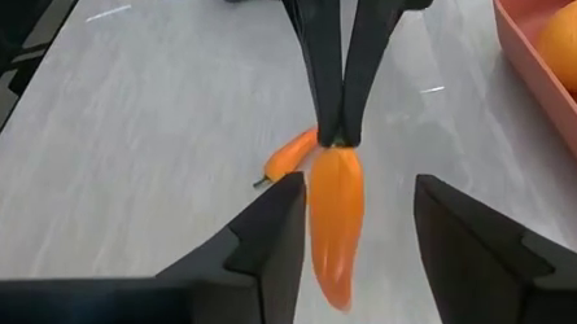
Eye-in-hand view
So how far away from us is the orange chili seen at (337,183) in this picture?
13.7 centimetres or so.
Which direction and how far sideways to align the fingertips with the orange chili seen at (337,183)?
0.6 centimetres to the left, more or less.
